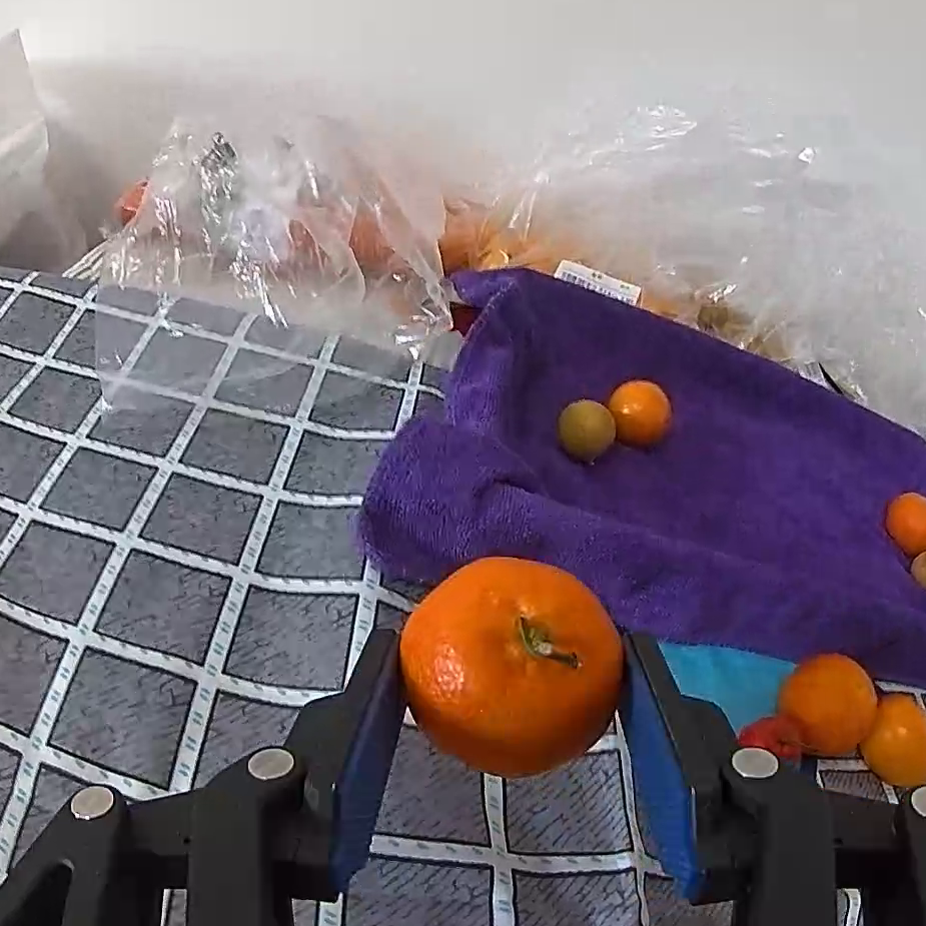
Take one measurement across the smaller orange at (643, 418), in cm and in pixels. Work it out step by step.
True size ≈ 3.2 cm
Opposite edges: (631, 381), (651, 444)
Apparent size = sqrt((651 - 631)^2 + (444 - 381)^2) = 66 px
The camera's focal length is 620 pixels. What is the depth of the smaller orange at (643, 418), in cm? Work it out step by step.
Depth = focal length * true size / apparent size = 620 * 3.2 / 66 = 30.1 cm
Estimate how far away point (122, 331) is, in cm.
23.0
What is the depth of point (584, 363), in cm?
34.1
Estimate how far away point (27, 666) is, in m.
0.129
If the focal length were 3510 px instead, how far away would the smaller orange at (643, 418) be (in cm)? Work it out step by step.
Depth = focal length * true size / apparent size = 3510 * 3.2 / 66 = 170.2 cm
